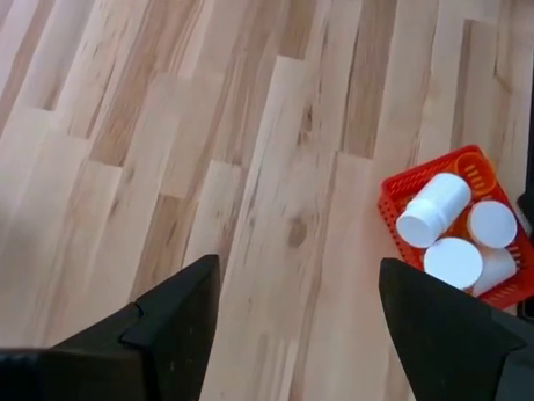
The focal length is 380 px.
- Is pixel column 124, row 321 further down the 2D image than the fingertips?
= yes
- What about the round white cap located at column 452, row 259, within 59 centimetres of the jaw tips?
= yes
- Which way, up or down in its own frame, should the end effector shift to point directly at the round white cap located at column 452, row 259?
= down
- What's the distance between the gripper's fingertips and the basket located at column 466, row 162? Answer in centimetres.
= 32.6
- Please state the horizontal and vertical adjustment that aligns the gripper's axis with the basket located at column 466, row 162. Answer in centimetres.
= 18.2 to the right / 2.5 down
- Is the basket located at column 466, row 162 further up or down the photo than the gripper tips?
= up
